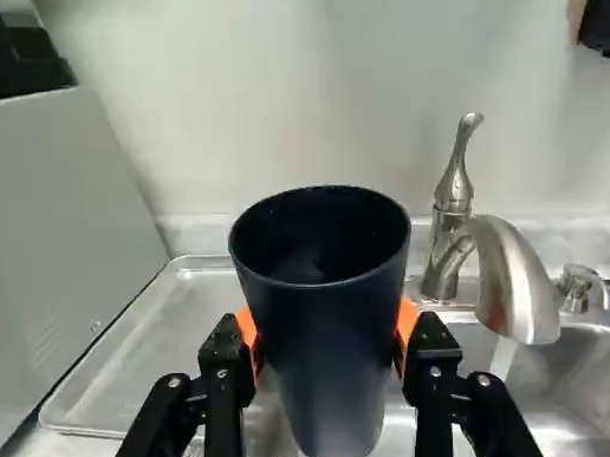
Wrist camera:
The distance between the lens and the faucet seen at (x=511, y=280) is 183 millimeters.
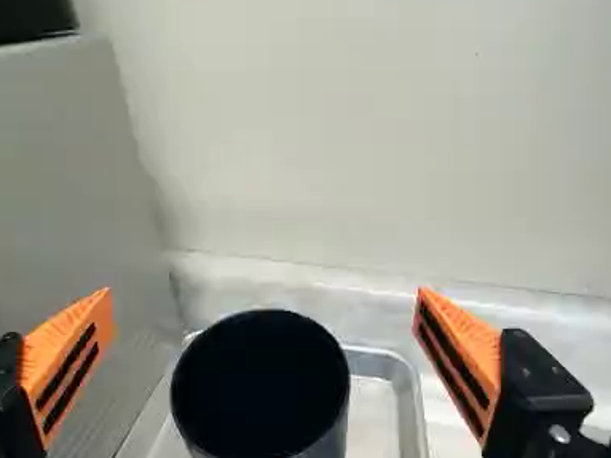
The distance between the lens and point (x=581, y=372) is 353 millimeters.
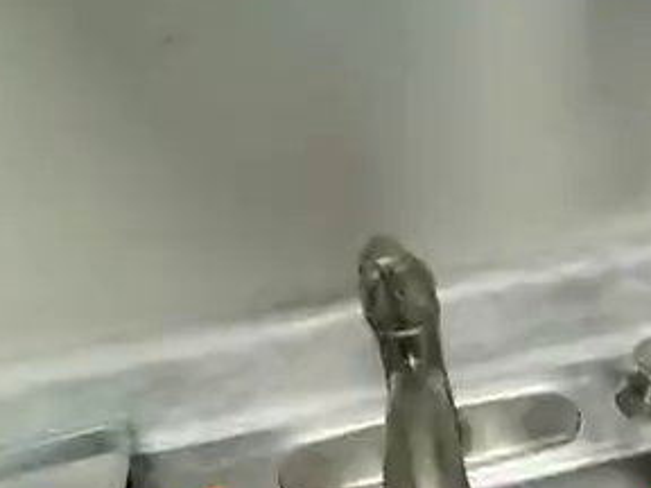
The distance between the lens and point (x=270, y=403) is 501 millimeters.
